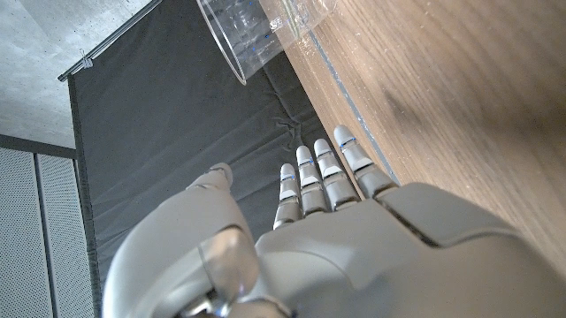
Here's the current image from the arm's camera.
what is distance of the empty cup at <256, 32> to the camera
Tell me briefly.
It's 7.6 in away.

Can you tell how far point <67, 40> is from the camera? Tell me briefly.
Roughly 35.8 in from the viewpoint.

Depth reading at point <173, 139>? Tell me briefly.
Roughly 26.7 in from the viewpoint.

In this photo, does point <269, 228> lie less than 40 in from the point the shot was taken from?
yes

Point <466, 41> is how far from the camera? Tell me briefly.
Around 4.0 in.

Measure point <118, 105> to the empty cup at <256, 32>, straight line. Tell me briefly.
I'd say 33.6 in.

